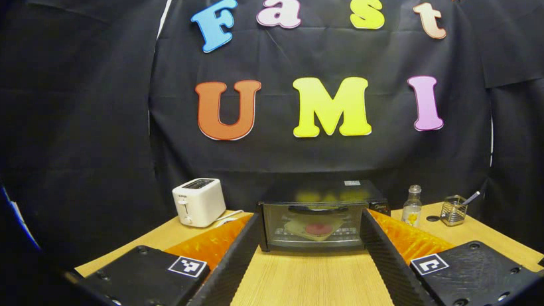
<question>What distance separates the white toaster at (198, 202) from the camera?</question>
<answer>That's 64.9 cm.</answer>
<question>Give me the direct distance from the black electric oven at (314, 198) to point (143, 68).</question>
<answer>It comes to 96.6 cm.</answer>
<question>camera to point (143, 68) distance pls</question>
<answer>Roughly 80.3 cm.</answer>
